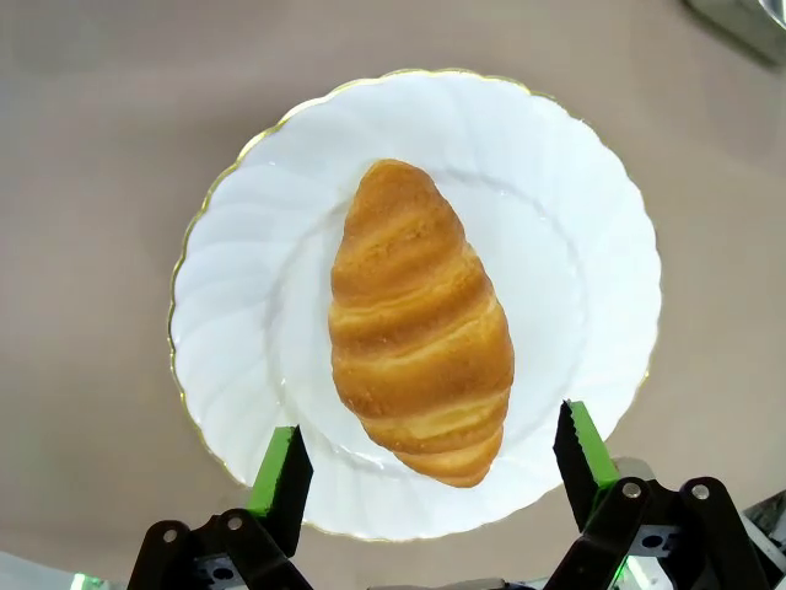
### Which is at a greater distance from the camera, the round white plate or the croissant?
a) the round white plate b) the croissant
a

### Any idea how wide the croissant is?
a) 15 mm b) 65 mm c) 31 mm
b

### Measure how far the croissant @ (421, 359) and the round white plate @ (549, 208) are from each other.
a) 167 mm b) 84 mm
b

